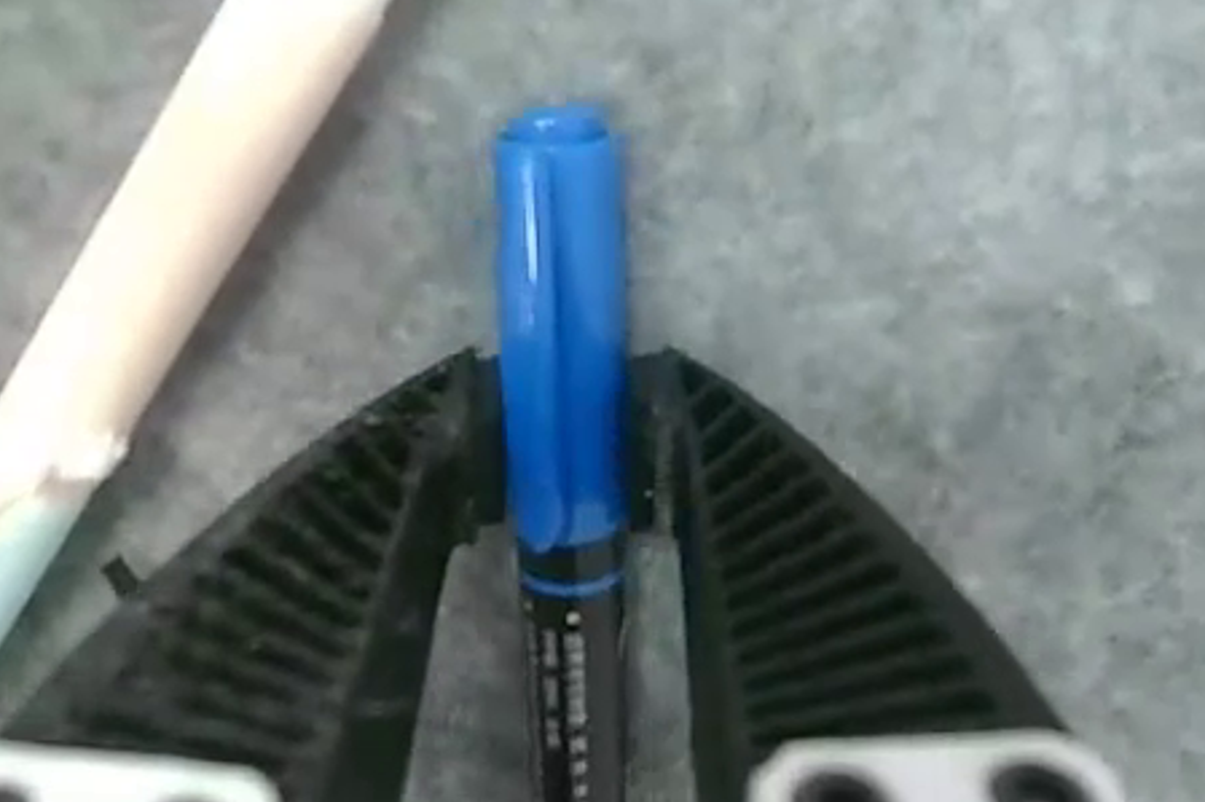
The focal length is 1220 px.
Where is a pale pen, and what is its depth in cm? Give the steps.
Pixel: (205, 194)
Endpoints: (41, 322), (157, 389)
Apparent size = sqrt((157 - 41)^2 + (389 - 322)^2) = 134 px
Physical size: about 1.2 cm
Depth = focal length * physical size / apparent size = 1220 * 1.2 / 134 = 10.9 cm
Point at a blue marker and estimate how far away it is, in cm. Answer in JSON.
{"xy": [554, 301], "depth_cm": 10.8}
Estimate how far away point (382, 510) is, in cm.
10.0
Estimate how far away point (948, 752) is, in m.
0.077
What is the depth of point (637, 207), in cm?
10.9
